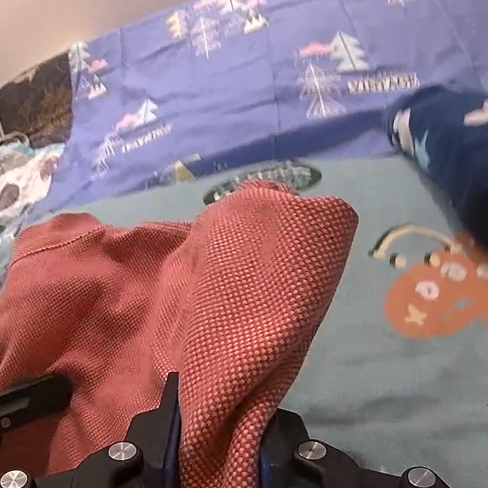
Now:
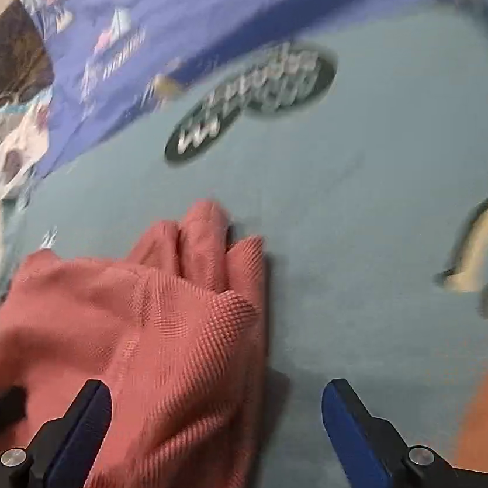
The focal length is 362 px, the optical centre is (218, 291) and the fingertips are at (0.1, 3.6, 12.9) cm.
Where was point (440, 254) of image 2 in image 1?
[369, 244]
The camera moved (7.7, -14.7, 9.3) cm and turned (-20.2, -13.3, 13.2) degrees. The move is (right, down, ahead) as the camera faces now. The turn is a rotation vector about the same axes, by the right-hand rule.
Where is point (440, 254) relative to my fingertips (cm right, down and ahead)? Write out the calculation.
Same point in image 1: (369, 244)
Lens distortion: large, but it mostly cancels out here
With the camera's turn undone = (369, 244) rotated by (20.2, 13.3, -13.2) degrees = (477, 25)
Parallax in y = 25 - 254 = -229 px
Pixels from centre = 25 - 291 = -266 px
Depth = (focal length * move down - pixels from centre * move ahead) / parallax = (362 * (-14.7) - (-266) * 9.3) / (-229) = (-5321.4 - (-2473.8)) / (-229) = -2847.6 / (-229) = 12.4 cm
Right of the camera ~ 8.9 cm
Down from the camera ~ -1.5 cm
From the fingertips = (right, down, depth) - fingertips = (8.9, -1.5, 12.4) - (0.1, 3.6, 12.9) = (8.8, -5.1, -0.5) cm
If I closed now, would that point be between the fingertips? no
